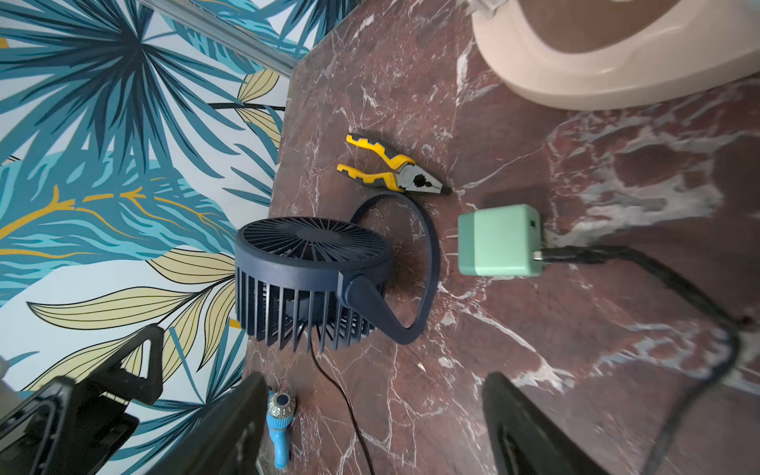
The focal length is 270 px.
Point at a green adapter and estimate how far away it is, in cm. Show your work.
Position in the image: (500, 240)
Edges: (499, 207), (501, 277)
Apparent size = √((501 - 499)² + (277 - 207)²) = 70 px
Physical size ≈ 4.1 cm
Depth = focal length · physical size / apparent size = 270 · 4.1 / 70 = 15.8 cm
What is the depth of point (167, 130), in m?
0.521
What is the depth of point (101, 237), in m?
0.476
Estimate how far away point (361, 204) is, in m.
0.310
